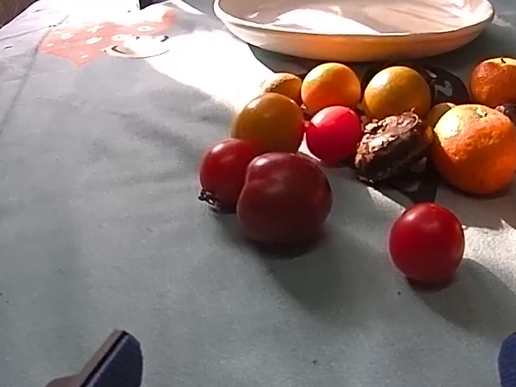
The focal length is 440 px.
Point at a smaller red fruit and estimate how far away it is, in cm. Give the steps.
Position in the image: (337, 128)
Opposite edges: (333, 106), (333, 163)
Span in pixels = 163 - 106 = 57 px
True span ≈ 3.0 cm
Depth = focal length × true span / span in pixels = 440 × 3.0 / 57 = 23.2 cm
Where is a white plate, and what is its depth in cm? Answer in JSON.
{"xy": [332, 14], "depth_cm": 40.9}
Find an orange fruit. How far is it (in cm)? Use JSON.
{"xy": [476, 151], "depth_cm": 19.3}
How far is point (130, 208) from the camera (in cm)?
20.9
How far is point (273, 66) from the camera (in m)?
0.32
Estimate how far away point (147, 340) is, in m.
0.15
